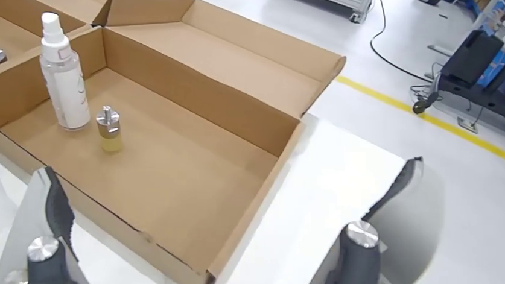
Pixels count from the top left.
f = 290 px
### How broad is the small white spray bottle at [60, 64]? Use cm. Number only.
3.9

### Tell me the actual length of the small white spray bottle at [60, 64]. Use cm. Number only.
13.6

